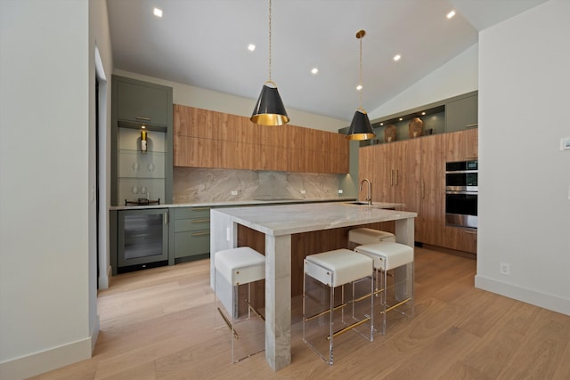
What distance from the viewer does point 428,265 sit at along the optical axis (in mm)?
3234

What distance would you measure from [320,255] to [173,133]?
2.86 meters

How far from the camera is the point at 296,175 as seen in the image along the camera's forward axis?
5.21 m

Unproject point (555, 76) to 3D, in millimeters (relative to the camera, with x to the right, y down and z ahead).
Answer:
(2443, -1022, 2092)

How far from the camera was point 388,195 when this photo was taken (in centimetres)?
461

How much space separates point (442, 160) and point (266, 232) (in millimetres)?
3661

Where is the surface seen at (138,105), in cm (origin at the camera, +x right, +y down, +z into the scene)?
(-192, -111, 303)

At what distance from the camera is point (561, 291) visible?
206 centimetres

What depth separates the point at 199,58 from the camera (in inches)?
131

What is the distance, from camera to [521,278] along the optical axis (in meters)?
2.29

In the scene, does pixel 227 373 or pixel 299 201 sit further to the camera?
pixel 299 201

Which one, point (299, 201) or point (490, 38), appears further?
point (299, 201)

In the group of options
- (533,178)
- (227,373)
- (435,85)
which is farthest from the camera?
(435,85)

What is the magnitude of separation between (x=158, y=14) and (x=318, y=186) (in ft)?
13.6

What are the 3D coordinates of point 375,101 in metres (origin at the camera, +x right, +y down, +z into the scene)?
(1.95, -1.92, 5.00)

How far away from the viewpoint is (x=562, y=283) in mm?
2057

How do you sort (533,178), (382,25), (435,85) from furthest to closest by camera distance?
(435,85) > (382,25) > (533,178)

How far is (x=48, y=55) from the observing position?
4.42 ft

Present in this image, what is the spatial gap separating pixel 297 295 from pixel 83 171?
2.02 m

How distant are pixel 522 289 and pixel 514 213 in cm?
74

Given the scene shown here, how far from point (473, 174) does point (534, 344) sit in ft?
8.12

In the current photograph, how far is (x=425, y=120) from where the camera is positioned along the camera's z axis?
179 inches

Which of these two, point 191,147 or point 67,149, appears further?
point 191,147
